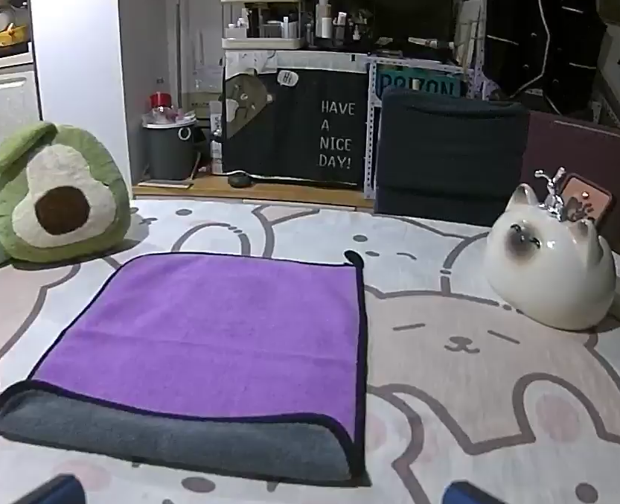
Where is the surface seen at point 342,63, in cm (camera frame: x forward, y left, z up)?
(216.0, -14.0, 76.8)

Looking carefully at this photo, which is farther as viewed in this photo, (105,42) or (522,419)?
(105,42)

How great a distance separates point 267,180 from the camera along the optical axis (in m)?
2.435

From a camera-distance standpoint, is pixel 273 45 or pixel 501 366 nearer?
pixel 501 366

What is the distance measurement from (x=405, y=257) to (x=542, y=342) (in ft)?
0.701

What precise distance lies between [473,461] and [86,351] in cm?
35.4

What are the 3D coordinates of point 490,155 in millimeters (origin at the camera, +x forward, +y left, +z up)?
(1352, -459, 258)

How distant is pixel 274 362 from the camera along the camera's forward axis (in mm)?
482

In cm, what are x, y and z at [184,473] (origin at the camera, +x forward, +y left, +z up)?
(36.4, 8.9, -15.6)

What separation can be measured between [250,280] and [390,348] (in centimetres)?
18.3

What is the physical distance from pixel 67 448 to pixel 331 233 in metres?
0.468

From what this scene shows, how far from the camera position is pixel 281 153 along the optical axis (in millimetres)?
2378

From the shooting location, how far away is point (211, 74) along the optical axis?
2.618m

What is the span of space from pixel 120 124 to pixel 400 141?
4.663 feet

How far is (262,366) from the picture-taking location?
18.71 inches

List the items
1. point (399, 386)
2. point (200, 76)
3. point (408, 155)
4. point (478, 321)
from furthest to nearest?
point (200, 76)
point (408, 155)
point (478, 321)
point (399, 386)

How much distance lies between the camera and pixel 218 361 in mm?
478

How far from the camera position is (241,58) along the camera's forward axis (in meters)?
2.227

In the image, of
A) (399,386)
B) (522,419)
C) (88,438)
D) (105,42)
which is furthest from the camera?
(105,42)

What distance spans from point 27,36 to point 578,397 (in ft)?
8.505

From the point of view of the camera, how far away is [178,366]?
468 millimetres

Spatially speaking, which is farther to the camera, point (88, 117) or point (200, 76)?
point (200, 76)

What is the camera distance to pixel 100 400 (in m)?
0.407
